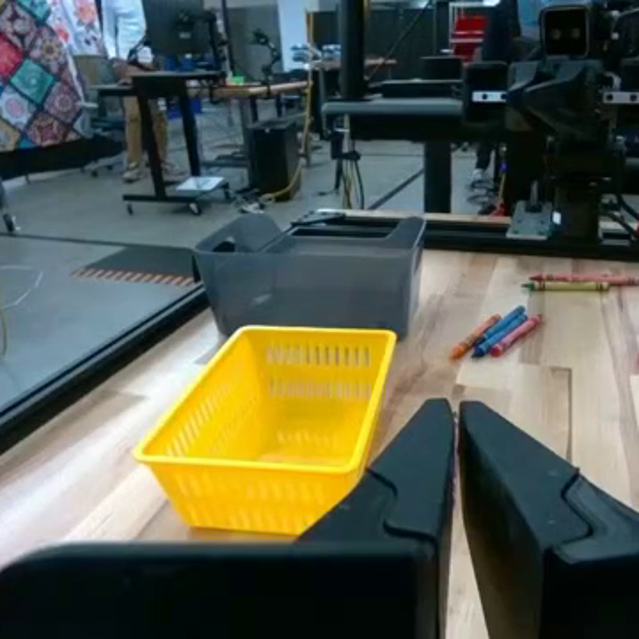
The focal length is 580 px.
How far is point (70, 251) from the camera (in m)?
3.490
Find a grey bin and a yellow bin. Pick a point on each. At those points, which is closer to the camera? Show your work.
Grey bin: at (286, 277), depth ~ 48.7 cm
Yellow bin: at (219, 469), depth ~ 27.4 cm
Comparison: 27.4 < 48.7
Closer: yellow bin
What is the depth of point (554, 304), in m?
0.577
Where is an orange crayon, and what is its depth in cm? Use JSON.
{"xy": [473, 339], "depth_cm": 50.3}
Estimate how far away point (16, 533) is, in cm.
31.0
